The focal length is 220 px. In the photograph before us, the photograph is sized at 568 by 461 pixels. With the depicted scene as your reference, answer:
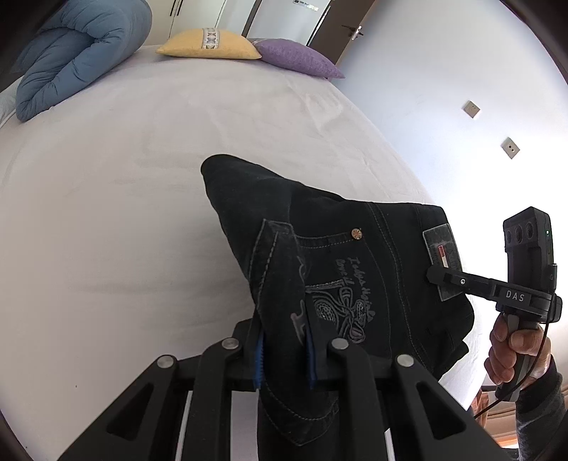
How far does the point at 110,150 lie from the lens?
0.905ft

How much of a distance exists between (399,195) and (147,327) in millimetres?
532

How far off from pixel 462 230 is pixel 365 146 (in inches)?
43.67

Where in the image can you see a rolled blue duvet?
(75,53)

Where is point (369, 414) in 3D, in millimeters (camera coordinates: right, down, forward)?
(23, 46, 43)

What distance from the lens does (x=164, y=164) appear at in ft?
0.981

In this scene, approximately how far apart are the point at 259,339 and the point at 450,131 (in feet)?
5.319

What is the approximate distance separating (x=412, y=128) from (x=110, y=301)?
70.35 inches

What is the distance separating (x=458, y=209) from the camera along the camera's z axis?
3.615ft

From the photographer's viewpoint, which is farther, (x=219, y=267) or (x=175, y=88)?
(x=175, y=88)

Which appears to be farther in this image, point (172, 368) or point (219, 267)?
point (219, 267)

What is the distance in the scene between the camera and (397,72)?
114.3 cm

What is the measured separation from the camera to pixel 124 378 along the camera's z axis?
0.477 feet

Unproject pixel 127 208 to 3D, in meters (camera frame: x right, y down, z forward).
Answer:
(-0.213, -0.048, 0.240)

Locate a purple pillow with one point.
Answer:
(298,59)

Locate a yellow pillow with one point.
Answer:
[209, 44]

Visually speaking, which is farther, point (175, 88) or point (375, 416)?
point (175, 88)

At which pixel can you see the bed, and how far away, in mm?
(124,213), 235 mm

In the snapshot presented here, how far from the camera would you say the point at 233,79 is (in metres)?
0.563

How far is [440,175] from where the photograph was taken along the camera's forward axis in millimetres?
1158

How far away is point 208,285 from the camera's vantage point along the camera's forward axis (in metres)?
0.232
